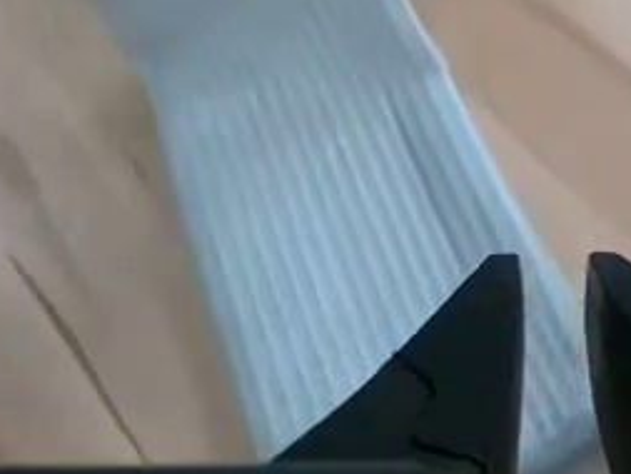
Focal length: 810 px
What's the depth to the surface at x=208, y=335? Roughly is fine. 12 inches
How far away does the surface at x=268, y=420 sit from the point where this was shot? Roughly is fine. 11 inches
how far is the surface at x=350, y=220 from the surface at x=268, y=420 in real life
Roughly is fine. 3 inches
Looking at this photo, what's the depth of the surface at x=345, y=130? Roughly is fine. 13 inches
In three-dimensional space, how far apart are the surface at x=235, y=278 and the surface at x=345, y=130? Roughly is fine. 3 inches
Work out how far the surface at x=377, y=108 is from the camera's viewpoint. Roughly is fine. 13 inches
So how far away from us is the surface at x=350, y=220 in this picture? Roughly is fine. 12 inches
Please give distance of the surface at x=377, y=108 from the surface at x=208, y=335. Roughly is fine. 4 inches
